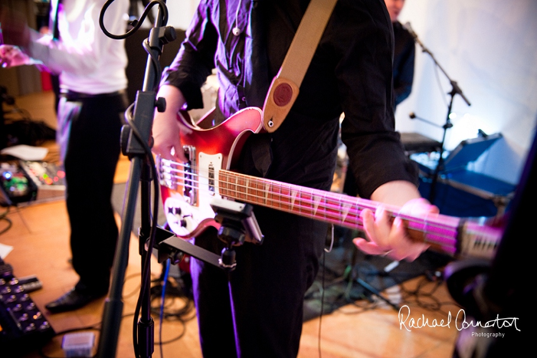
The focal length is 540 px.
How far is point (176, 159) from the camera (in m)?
1.697
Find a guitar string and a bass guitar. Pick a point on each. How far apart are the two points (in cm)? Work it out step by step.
Guitar string: at (326, 209), depth ≈ 139.0 cm
Bass guitar: at (283, 196), depth ≈ 144.2 cm
Difference across the image ≈ 11.5 cm
Depth difference = 144.2 - 139.0 = 5.2 cm
Total distance = √(difference across the image² + depth difference²) = √(11.5² + 5.2²) = 12.6 cm
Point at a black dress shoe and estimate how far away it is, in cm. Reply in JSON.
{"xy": [72, 301], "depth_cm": 253.7}
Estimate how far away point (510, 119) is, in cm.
352.4
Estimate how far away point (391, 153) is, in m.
1.365
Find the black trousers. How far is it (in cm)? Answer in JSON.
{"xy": [92, 181], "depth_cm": 242.8}
